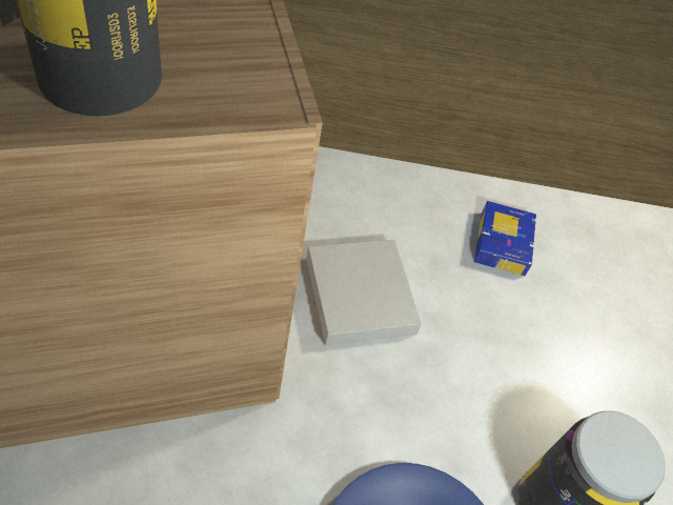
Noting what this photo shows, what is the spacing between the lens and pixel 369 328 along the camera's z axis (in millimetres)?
811

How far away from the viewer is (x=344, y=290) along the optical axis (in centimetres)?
83.8

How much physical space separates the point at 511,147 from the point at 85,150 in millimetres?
1961

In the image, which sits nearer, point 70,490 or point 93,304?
point 93,304

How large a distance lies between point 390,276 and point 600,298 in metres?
0.286

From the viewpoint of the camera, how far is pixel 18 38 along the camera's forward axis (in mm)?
457

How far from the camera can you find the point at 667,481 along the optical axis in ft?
2.545

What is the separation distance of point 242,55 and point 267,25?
39mm

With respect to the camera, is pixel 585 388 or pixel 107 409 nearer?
pixel 107 409

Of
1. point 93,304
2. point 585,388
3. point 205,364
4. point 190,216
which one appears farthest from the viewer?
point 585,388

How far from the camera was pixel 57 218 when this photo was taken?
0.455 meters

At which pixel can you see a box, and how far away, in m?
(362,291), 0.841 m

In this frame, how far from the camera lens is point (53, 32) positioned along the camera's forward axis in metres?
0.378

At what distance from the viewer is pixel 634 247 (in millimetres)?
978

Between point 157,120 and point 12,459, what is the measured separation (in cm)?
44.5

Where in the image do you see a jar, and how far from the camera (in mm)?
(597, 465), 611 mm

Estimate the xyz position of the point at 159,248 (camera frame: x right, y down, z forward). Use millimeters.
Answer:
(-128, -3, 505)

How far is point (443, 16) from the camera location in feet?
8.549

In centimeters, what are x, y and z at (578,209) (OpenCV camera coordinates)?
(34.8, -6.1, 100.8)
